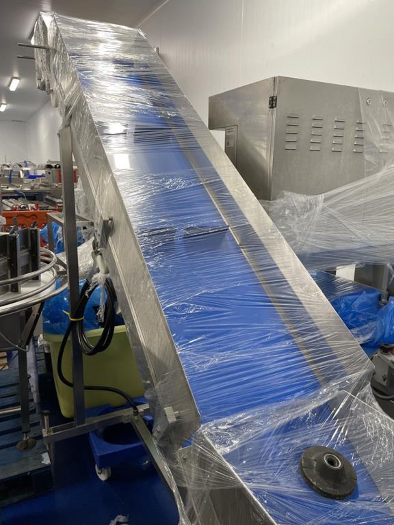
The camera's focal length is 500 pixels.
**How long is it, the black rubber wheel? Answer in a sentence.**
It comes to about 0.5 feet.

**how far away is the yellow plastic tub from the camera in this shot
Answer in a sentence.**
The yellow plastic tub sits about 9.0 feet away.

**Please tell me the depth of the black rubber wheel as seen from the camera. Tell me briefly.**
Maybe 4.1 feet.

**Looking at the yellow plastic tub, how wide is it? Tell me briefly.**
Roughly 1.5 feet.

**Tell me how far it is between the black rubber wheel seen at (328, 472) and the yellow plastic tub seen at (98, 370). Tell me briefly.**
Just about 5.6 feet.

